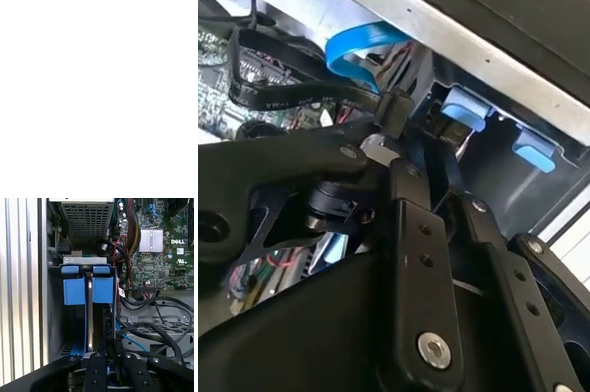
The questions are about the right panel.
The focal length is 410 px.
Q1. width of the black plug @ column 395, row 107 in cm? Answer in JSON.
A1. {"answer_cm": 1.0}

